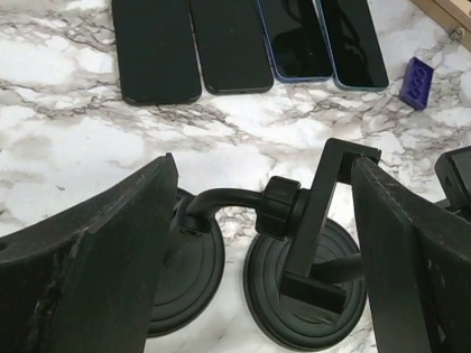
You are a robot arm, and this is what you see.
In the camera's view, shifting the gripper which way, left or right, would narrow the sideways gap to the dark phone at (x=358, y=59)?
right
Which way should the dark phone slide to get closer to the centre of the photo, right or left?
left
